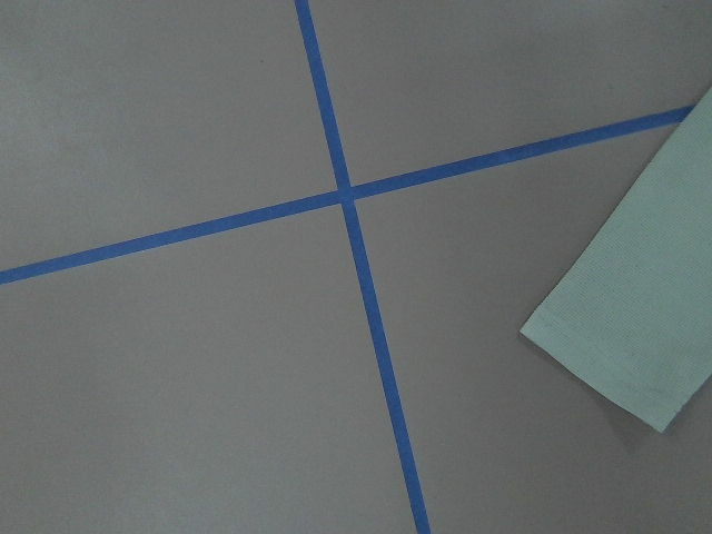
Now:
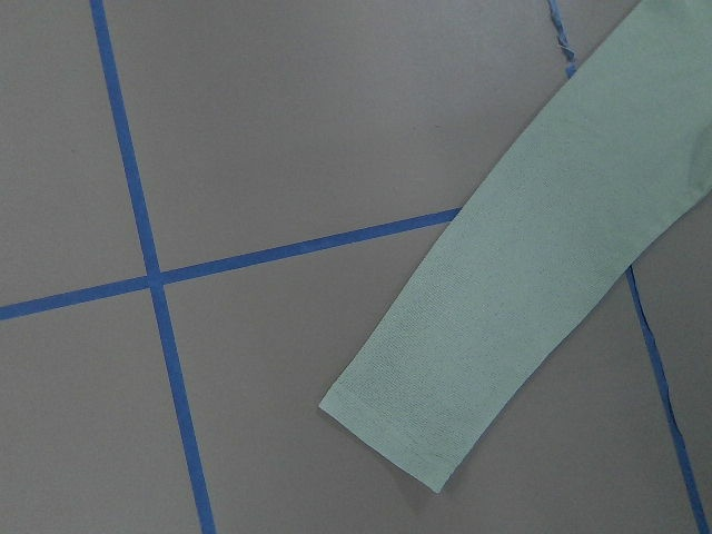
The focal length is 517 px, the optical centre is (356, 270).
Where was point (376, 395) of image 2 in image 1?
[586, 322]
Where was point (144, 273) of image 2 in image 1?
[334, 187]
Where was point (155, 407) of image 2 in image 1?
[349, 325]
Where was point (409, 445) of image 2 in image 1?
[625, 378]
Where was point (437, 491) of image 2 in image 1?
[660, 430]
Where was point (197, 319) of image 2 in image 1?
[389, 236]
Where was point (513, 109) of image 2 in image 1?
out of view
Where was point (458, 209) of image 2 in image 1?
[691, 107]
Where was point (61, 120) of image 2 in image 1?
[247, 29]
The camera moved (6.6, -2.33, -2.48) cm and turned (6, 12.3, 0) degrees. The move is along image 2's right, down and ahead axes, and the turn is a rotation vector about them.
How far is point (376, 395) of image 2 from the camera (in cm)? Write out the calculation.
In image 1: (586, 322)
Lens distortion: small
With the camera's turn undone = (586, 322) rotated by (-6, -12.3, 0) degrees = (465, 372)
Parallax in x = 465 − 376 = 89 px
Pixels from centre = 465 − 356 = 109 px
Depth = (focal length × move right − pixels from centre × move ahead) / parallax = (517 × 6.6 − 109 × (-2.48)) / 89 = (3412.2 − (-270.32)) / 89 = 3682.52 / 89 = 41.4 cm
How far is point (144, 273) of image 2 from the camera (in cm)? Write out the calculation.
In image 1: (334, 187)
Lens distortion: small
With the camera's turn undone = (334, 187) rotated by (-6, -12.3, 0) degrees = (221, 240)
Parallax in x = 221 − 144 = 77 px
Pixels from centre = 221 − 356 = -135 px
Depth = (focal length × move right − pixels from centre × move ahead) / parallax = (517 × 6.6 − (-135) × (-2.48)) / 77 = (3412.2 − 334.8) / 77 = 3077.4 / 77 = 40.0 cm
